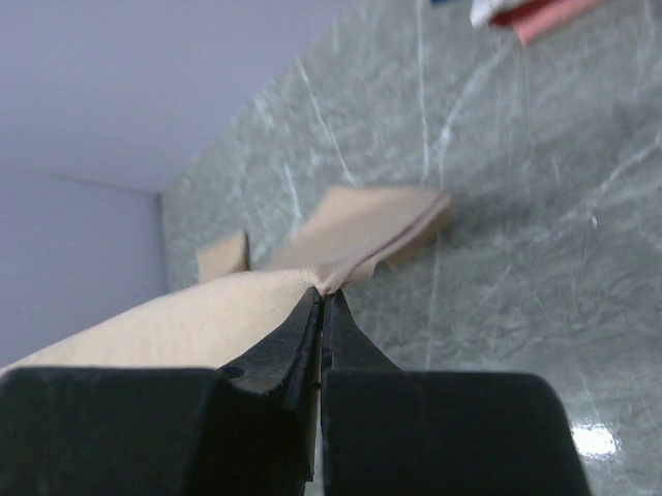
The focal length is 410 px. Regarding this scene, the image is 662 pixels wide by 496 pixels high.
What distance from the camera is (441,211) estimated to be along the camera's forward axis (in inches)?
18.27

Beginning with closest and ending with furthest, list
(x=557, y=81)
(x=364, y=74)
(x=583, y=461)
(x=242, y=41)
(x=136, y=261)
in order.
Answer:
(x=583, y=461) < (x=557, y=81) < (x=364, y=74) < (x=242, y=41) < (x=136, y=261)

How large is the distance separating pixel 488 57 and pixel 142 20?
46.8 centimetres

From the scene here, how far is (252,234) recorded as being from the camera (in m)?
0.716

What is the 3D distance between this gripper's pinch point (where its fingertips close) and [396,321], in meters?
0.363

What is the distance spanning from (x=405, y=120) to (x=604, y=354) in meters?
0.333

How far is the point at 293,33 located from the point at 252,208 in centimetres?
29.1

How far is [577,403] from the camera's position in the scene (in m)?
0.358

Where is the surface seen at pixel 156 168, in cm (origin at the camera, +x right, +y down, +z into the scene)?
(-41.9, -17.7, 92.6)

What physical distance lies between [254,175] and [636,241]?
573 mm

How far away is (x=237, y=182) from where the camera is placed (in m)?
0.764

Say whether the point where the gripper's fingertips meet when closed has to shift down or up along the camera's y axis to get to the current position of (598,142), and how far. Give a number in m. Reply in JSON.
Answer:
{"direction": "up", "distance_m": 0.112}

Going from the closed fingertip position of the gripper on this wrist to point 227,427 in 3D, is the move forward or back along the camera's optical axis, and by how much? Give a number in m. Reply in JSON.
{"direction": "back", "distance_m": 0.111}

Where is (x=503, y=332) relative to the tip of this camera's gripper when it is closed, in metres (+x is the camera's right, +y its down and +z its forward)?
(0.170, 0.068, 0.258)

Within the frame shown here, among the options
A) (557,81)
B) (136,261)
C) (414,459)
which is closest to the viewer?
(414,459)

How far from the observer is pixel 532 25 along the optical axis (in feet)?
1.303

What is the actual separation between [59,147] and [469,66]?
2.538 ft

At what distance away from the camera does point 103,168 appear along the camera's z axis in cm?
88.9

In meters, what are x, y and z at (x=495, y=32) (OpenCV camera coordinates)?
(0.170, -0.232, 0.437)

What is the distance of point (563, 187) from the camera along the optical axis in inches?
14.96

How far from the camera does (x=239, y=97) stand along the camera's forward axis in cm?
74.7

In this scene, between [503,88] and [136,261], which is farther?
[136,261]

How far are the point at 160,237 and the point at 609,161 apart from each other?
3.151 feet

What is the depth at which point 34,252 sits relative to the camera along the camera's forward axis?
816 millimetres

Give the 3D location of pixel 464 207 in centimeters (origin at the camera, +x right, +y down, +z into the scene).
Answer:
(13.8, -4.3, 44.6)

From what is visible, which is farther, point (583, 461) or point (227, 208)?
point (227, 208)

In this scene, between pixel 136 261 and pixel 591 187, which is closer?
pixel 591 187
